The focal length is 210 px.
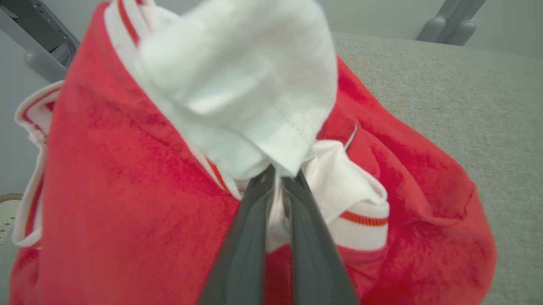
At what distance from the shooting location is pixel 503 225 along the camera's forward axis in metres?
0.11

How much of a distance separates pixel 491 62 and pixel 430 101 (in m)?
0.10

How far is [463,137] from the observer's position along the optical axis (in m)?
0.14

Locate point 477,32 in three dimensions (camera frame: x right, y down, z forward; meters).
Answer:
(0.433, -0.242, 0.415)

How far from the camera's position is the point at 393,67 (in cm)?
17.8

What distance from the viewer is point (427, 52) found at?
191mm

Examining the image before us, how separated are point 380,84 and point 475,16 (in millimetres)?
445

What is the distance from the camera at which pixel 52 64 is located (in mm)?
404

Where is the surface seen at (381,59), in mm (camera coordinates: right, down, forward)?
(98, -79, 185)

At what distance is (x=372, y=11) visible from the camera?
423 mm

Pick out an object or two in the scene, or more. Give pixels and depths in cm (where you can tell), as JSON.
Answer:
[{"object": "garment", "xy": [127, 177]}, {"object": "table", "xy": [458, 98], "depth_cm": 15.9}]

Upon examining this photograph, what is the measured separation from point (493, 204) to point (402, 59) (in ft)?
0.44

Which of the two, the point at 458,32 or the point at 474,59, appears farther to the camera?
the point at 458,32

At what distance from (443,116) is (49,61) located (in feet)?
2.15

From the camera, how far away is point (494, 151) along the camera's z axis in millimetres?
136

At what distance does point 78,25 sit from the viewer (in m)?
0.56

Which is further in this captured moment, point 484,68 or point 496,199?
point 484,68

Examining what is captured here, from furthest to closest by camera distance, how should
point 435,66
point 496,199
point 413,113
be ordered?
point 435,66 → point 413,113 → point 496,199
